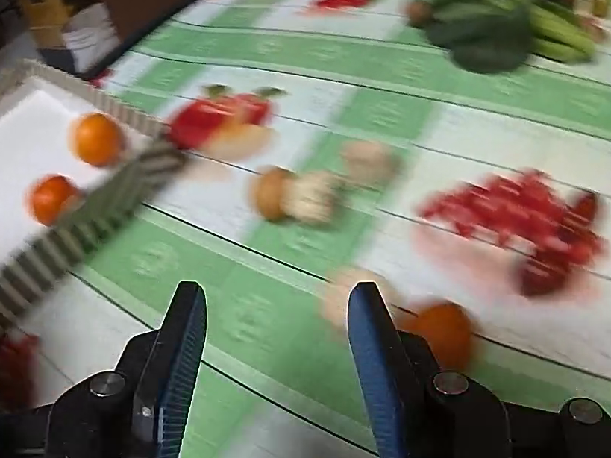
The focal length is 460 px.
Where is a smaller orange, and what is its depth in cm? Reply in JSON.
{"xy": [98, 139], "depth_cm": 28.3}
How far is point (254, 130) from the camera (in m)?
0.296
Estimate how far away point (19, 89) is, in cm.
38.3
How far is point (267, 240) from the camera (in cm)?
23.1
